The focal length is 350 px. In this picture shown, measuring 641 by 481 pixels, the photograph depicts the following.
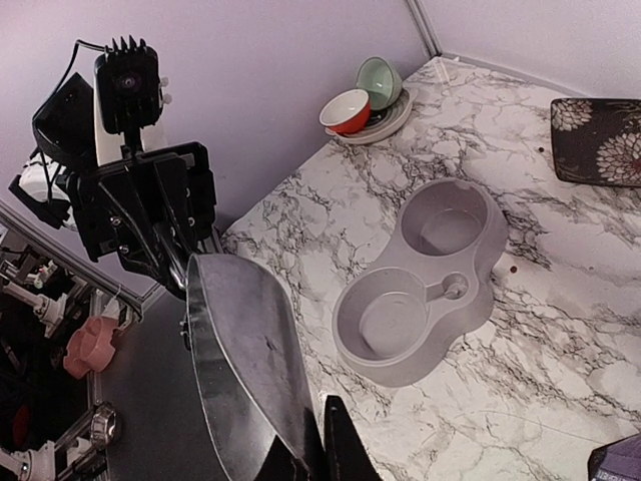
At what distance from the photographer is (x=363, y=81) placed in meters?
0.72

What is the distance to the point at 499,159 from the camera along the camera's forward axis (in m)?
0.49

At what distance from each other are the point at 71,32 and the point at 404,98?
0.69 meters

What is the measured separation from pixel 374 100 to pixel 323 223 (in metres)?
0.31

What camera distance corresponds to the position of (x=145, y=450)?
53.2 centimetres

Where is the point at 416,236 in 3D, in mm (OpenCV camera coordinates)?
(149, -2, 480)

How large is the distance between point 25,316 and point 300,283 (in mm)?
3197

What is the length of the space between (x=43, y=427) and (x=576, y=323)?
3107mm

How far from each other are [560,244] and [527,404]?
20.8cm

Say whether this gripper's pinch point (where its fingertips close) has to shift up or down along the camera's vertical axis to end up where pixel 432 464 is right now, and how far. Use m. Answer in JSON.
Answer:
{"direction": "down", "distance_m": 0.201}

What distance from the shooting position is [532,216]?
413mm

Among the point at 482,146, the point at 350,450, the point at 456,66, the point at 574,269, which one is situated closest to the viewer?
the point at 350,450

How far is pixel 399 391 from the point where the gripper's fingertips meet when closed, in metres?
0.34

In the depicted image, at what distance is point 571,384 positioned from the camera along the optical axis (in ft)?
0.92

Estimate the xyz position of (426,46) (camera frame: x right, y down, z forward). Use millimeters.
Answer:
(301, -505, 784)

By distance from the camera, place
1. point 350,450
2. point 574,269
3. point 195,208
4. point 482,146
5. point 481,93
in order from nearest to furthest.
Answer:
point 350,450, point 195,208, point 574,269, point 482,146, point 481,93

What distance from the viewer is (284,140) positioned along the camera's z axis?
0.77 meters

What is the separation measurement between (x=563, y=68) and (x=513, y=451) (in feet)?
2.08

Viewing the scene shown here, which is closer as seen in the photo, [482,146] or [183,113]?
[482,146]

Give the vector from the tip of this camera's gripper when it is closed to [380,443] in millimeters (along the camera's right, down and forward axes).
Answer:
(16, 1, -17)

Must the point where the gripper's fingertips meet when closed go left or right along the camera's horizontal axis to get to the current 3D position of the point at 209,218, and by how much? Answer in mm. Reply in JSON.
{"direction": "left", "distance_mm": 75}

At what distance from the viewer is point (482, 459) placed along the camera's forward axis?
28.9 centimetres

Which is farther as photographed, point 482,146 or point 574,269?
point 482,146

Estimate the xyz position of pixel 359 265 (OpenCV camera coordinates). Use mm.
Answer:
(72, 42, 532)

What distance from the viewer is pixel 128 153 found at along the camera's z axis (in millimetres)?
219

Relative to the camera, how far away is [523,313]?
0.36 metres

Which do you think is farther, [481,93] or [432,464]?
[481,93]
